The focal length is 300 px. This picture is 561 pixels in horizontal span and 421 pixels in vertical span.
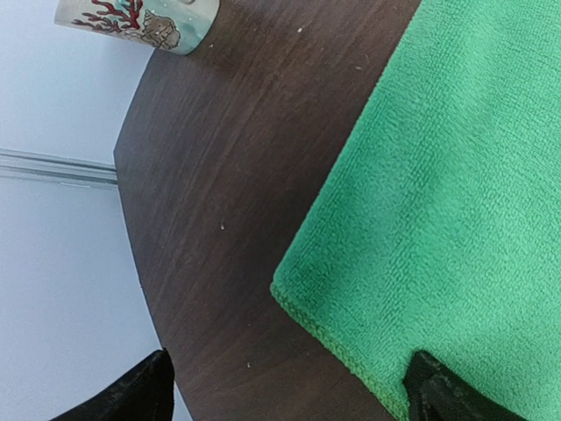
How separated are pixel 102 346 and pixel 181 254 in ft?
0.543

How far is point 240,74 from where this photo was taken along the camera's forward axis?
18.5 cm

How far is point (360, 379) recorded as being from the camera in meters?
0.100

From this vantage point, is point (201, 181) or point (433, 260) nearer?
point (433, 260)

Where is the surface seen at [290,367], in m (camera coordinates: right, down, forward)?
(0.001, 0.075, 0.136)

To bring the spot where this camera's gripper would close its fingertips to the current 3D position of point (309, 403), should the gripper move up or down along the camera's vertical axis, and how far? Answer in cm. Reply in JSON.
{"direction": "down", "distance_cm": 3.8}

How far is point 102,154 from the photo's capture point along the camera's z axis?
0.424 metres

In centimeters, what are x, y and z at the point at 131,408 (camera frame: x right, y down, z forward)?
(-4.4, 5.3, 6.3)

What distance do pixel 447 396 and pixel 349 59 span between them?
5.56 inches

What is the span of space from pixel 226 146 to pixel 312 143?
0.237 ft

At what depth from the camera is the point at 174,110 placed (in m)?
0.254

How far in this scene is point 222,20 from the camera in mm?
216

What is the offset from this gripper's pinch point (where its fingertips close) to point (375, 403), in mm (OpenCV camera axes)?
(36, 24, 11)

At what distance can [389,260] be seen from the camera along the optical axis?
9.8 centimetres

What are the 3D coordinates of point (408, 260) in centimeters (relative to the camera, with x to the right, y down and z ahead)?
(4.1, 1.4, 9.4)

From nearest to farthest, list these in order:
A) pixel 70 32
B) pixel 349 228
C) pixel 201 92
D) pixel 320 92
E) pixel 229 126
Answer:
pixel 349 228 < pixel 320 92 < pixel 229 126 < pixel 201 92 < pixel 70 32

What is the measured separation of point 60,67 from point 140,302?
34.6cm

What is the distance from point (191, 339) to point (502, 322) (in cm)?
20.1

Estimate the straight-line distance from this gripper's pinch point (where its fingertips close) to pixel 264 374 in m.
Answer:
0.066

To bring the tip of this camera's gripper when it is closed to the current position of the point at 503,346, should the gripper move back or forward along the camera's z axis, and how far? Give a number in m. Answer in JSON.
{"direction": "back", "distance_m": 0.025}

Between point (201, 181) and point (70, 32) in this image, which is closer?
point (201, 181)

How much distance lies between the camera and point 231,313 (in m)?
0.170

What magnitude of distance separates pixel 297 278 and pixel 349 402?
62mm

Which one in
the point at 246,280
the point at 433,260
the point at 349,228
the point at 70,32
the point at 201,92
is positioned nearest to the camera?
the point at 433,260

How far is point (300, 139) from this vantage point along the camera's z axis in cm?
14.3

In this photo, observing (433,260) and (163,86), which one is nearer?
(433,260)

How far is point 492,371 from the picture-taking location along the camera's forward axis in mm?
69
